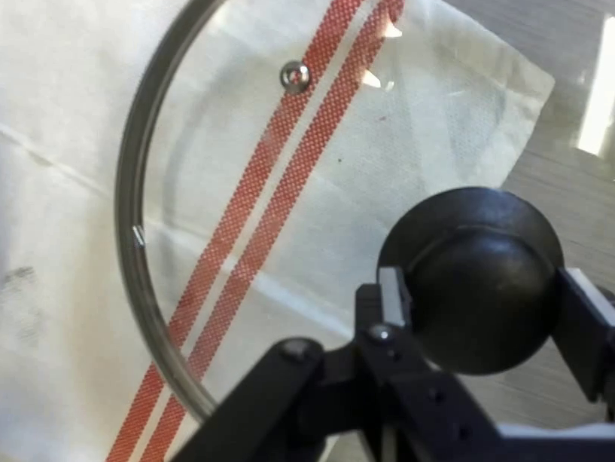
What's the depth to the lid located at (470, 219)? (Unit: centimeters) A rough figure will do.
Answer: 16 cm.
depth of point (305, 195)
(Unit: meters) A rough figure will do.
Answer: About 0.23 m.
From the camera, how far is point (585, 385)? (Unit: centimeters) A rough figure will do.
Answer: Depth: 14 cm.
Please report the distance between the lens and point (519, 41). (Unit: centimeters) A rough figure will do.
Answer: Approximately 21 cm.
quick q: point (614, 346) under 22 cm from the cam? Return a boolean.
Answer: true
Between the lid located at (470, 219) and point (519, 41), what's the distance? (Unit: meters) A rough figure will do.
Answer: Looks like 0.09 m.
